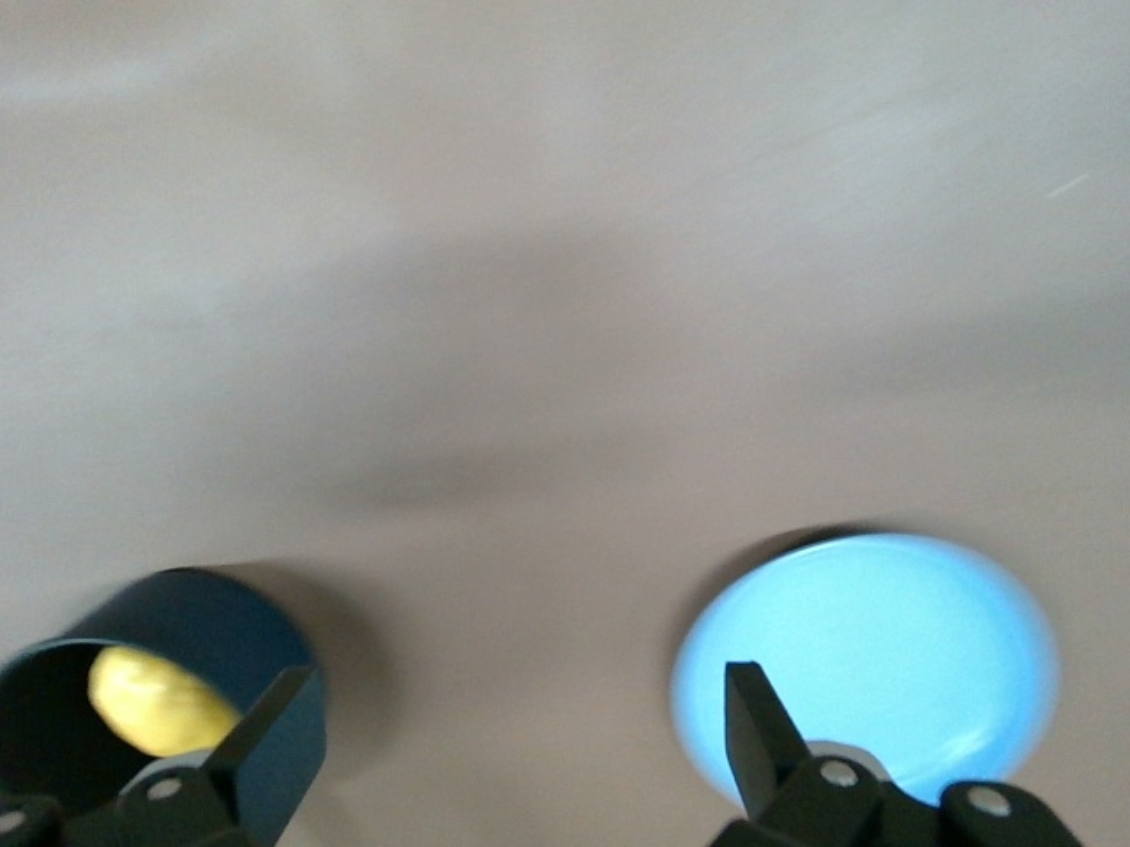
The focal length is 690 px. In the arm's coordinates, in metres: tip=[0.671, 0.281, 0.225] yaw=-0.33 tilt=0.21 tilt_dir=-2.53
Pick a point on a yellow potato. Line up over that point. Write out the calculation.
Yellow potato: at (163, 710)
Spot straight below the gripper: (594, 422)
Gap right in the picture ~ -0.243 m
Gap up in the picture ~ -0.159 m
Picture right, in the arm's axes = (cos(yaw), sin(yaw)) = (cos(-0.33), sin(-0.33)) = (0.946, -0.324)
Picture up, in the arm's axes = (-sin(yaw), cos(yaw)) = (0.324, 0.946)
Move = gap right * picture right + gap up * picture up = -0.243 * (0.946, -0.324) + (-0.159) * (0.324, 0.946) = (-0.281, -0.072) m
Target = tip + move = (0.671, 0.281) + (-0.281, -0.072) = (0.390, 0.209) m
Distance to move = sqrt((-0.281)**2 + (-0.072)**2) = 0.290 m
Lined up already (within 0.02 m)? 0.290 >= 0.02, so no
